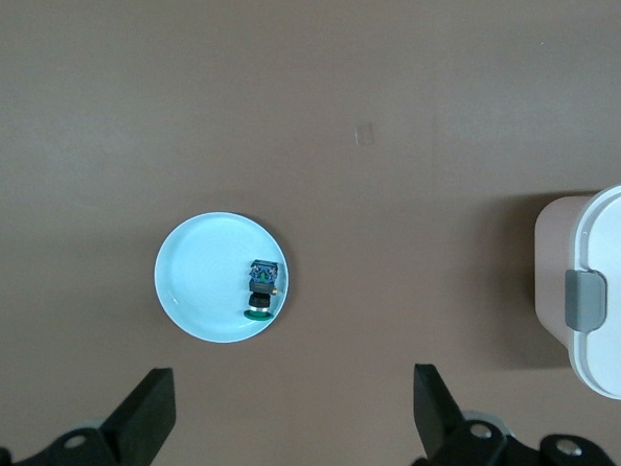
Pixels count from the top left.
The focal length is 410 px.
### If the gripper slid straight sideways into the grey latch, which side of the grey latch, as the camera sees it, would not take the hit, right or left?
Right

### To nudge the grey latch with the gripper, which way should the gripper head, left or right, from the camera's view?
Right

